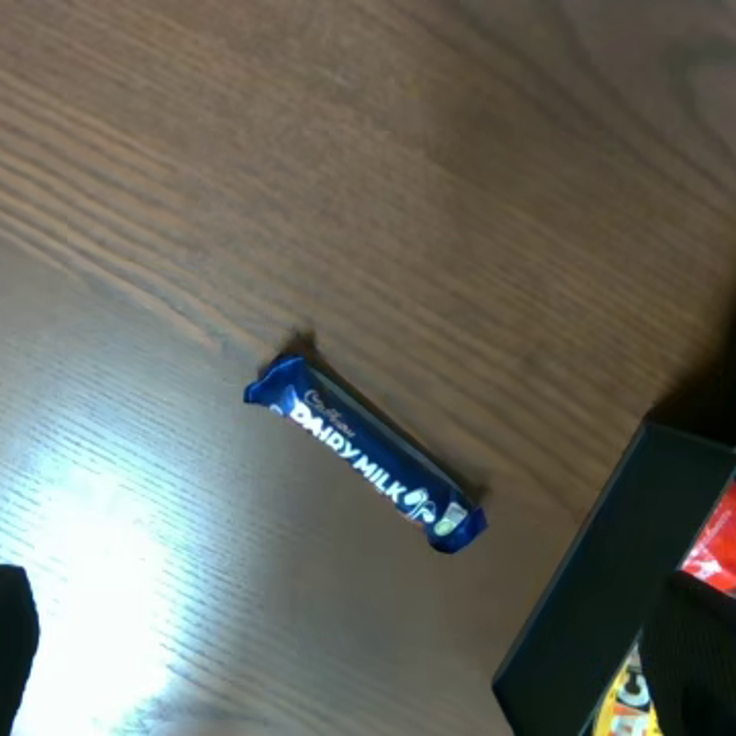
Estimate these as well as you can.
Along the approach direction, how far must the gripper still advance to reach the blue packet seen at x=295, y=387?
(A) 44.9 centimetres
(B) 22.6 centimetres
(C) 11.4 centimetres
=> (B) 22.6 centimetres
What lateral offset separates the blue packet from the gripper's fingertips in cm?
=> Left 1.9 centimetres
